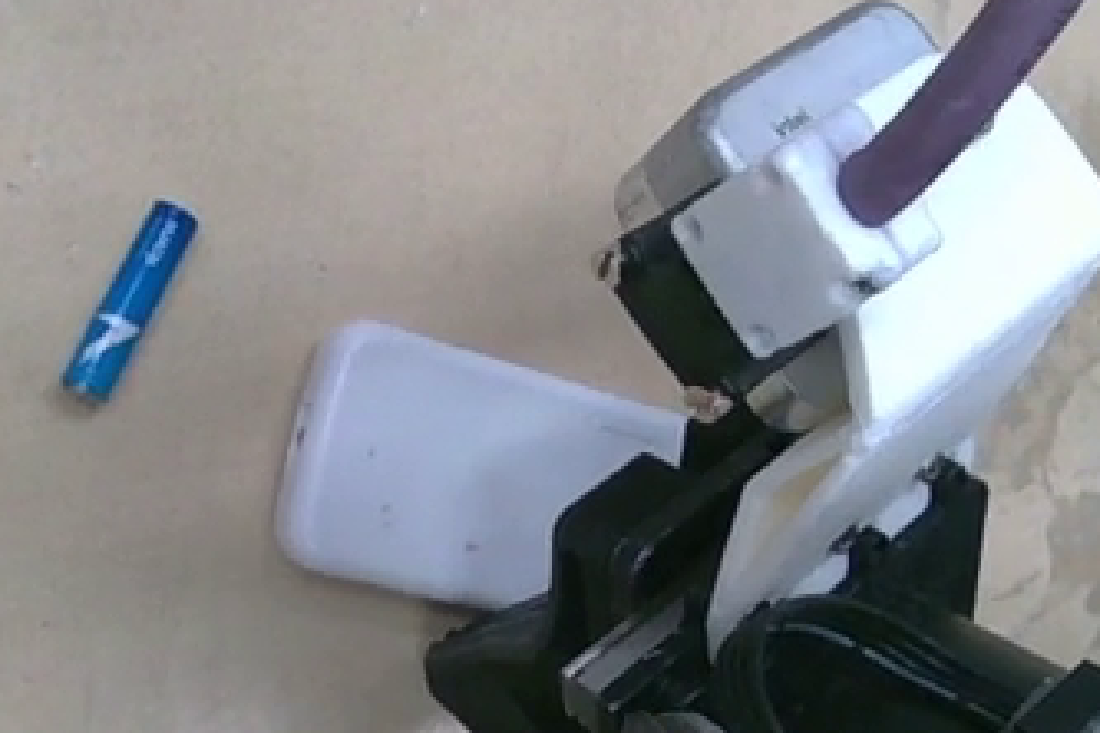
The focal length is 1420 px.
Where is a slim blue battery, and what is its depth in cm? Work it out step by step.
Location: (160, 245)
Endpoints: (82, 393), (180, 210)
Apparent span = sqrt((180 - 82)^2 + (393 - 210)^2) = 208 px
Real span: about 4.2 cm
Depth = focal length * real span / apparent span = 1420 * 4.2 / 208 = 28.7 cm
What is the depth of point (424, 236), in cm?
31.7
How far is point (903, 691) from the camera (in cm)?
19.8
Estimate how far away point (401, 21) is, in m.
0.312
